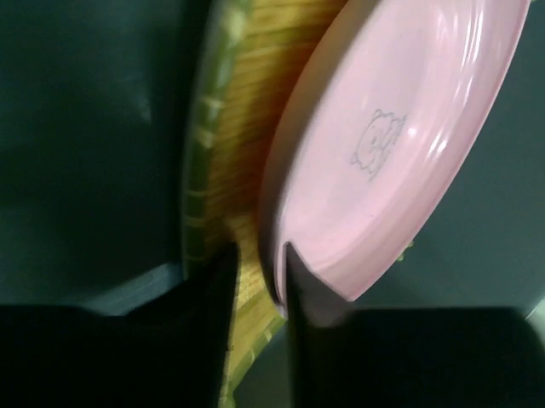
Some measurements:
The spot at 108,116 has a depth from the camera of 8.3 cm.
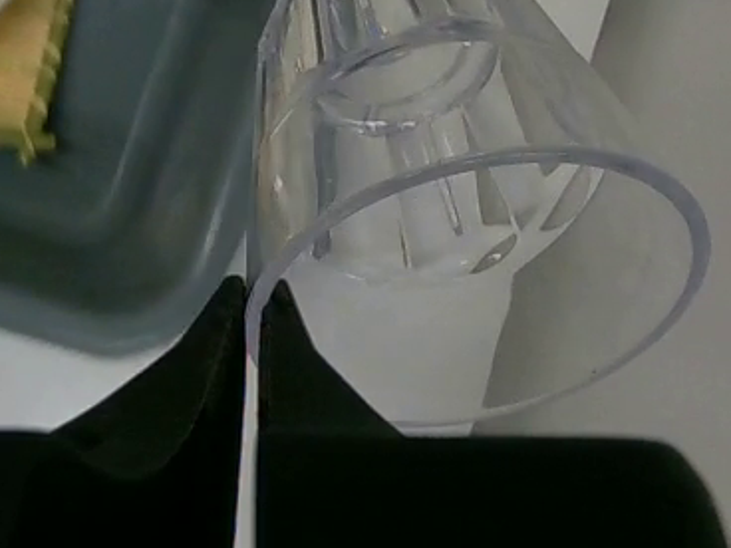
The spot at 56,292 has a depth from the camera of 32.6 cm.
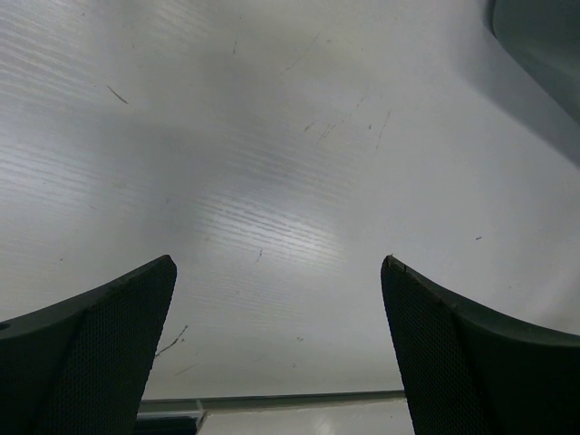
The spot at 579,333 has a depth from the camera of 67.0 cm.
